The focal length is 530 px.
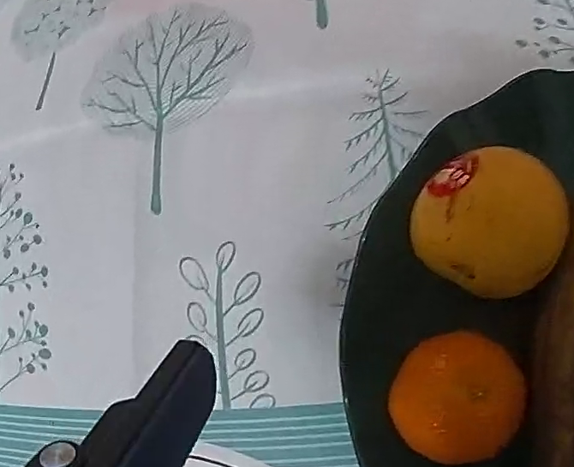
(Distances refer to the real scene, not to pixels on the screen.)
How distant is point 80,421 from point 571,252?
8.42 inches

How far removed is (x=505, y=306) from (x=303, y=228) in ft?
0.291

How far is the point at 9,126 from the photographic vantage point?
0.918 feet

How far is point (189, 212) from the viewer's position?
0.236 m

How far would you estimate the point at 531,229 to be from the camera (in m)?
0.155

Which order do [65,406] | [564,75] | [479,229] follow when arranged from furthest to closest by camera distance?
[65,406] → [564,75] → [479,229]

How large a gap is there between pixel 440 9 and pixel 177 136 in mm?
149

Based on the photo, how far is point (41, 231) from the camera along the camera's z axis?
251mm

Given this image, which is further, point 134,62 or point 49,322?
point 134,62

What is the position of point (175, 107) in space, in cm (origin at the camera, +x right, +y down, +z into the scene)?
(-5.8, -6.2, 25.8)

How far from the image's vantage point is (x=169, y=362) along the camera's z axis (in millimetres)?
108

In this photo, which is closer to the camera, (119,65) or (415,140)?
(415,140)

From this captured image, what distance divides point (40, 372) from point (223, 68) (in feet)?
0.572

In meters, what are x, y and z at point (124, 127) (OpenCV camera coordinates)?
(-0.085, -0.053, 0.260)

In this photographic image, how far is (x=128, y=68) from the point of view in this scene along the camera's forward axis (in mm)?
274

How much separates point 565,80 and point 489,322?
10.7 centimetres

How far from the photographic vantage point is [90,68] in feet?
0.919

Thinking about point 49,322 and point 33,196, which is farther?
point 33,196

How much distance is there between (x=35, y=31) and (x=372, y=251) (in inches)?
10.71

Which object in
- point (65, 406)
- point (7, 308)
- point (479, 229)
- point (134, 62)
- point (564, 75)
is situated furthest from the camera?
point (134, 62)

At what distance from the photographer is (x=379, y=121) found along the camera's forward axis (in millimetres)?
232

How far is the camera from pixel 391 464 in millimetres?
163

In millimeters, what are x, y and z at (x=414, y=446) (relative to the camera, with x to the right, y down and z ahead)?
(39, 71, 160)
